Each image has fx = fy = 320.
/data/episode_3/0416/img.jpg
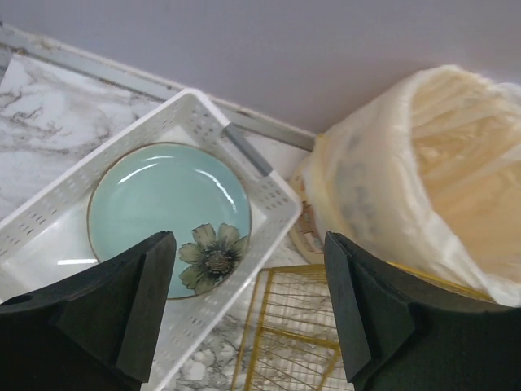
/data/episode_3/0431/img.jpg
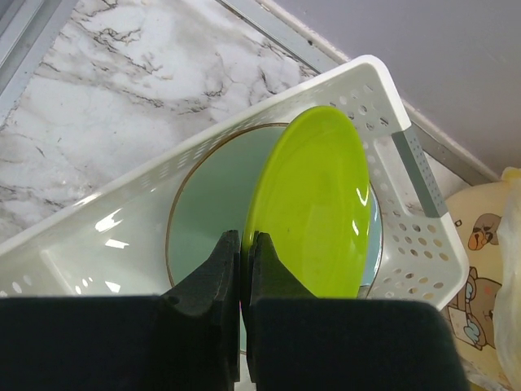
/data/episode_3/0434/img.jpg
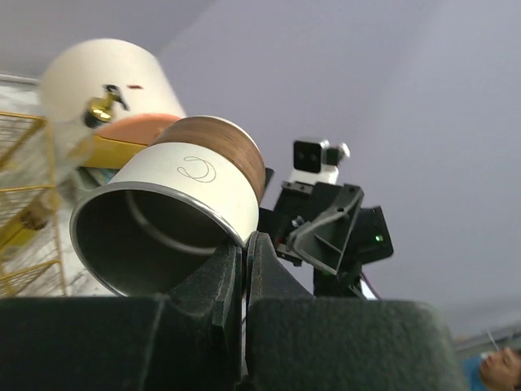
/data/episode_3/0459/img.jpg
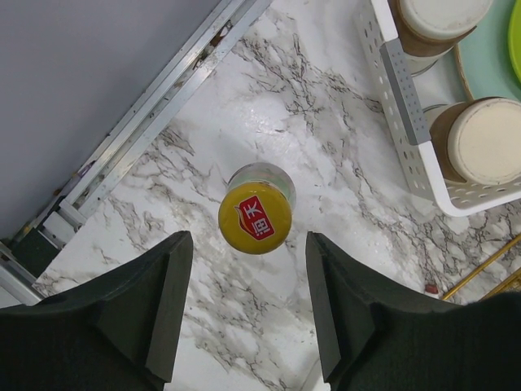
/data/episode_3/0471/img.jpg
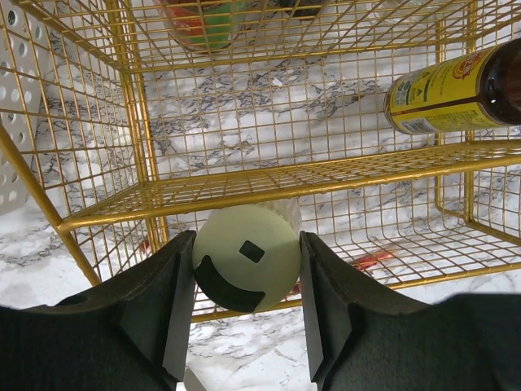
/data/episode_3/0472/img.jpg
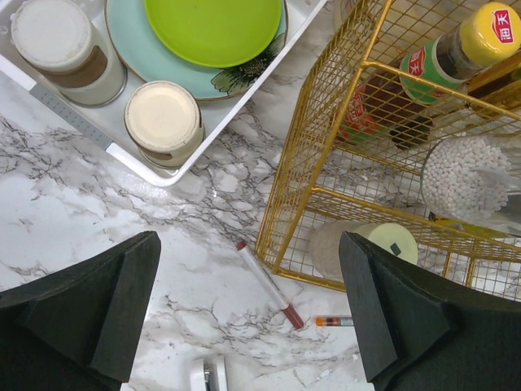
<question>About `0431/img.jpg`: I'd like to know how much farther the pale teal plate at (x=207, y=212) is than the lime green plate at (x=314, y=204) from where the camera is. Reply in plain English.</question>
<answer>Around 54 millimeters, I think.</answer>
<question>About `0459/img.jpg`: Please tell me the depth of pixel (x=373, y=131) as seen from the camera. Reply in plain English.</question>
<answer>That's 322 millimeters.</answer>
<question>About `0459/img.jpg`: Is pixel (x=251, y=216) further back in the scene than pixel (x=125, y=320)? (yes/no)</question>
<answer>Yes.</answer>
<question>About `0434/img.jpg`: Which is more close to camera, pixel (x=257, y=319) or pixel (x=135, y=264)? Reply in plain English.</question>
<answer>Pretty sure it's pixel (x=257, y=319).</answer>
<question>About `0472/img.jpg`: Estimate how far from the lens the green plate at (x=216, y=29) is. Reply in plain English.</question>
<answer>Its depth is about 365 millimeters.</answer>
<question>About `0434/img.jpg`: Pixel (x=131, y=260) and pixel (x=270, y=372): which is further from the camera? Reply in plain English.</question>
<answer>Pixel (x=131, y=260) is further away.</answer>
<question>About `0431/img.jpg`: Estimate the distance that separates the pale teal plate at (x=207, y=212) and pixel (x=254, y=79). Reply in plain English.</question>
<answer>About 130 millimeters, straight-line.</answer>
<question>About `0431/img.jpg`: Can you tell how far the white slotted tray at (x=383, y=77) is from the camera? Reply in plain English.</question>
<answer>It's about 237 millimeters away.</answer>
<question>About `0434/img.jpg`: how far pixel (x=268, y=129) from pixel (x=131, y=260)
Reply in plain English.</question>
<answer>About 706 millimeters.</answer>
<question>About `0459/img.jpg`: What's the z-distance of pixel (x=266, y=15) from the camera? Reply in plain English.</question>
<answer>It's 312 millimeters away.</answer>
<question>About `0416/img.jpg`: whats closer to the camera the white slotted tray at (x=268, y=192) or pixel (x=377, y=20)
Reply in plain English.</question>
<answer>Closer: pixel (x=377, y=20)</answer>
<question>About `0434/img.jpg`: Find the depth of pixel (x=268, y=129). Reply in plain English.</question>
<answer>827 millimeters from the camera.</answer>
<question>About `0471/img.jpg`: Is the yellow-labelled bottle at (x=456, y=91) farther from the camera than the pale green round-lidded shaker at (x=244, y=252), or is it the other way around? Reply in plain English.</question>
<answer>Looks like the yellow-labelled bottle.</answer>
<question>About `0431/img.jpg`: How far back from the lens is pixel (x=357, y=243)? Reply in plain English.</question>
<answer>231 millimeters.</answer>
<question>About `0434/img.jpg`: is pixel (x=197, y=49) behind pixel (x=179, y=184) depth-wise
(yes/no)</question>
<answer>Yes.</answer>
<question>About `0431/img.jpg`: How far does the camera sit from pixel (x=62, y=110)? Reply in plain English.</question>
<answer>I'd say 235 millimeters.</answer>
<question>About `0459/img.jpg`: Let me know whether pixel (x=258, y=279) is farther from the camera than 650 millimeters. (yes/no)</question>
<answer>No.</answer>
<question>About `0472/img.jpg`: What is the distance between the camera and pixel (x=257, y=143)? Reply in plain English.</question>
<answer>Somewhere near 385 millimeters.</answer>
